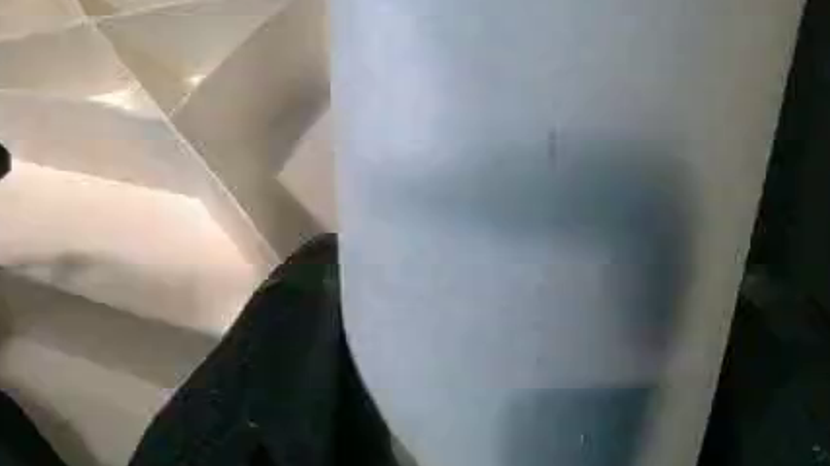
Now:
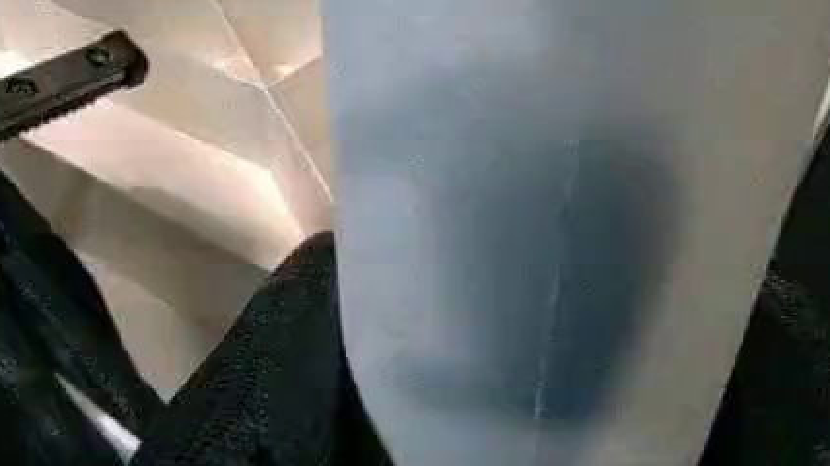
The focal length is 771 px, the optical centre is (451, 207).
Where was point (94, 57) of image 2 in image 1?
out of view
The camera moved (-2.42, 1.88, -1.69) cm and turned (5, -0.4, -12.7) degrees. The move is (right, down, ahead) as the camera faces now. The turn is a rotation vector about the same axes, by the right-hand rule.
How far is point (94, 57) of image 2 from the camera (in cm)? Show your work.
Match in image 1: out of view, so can't triangulate
Depth ≈ 21.5 cm
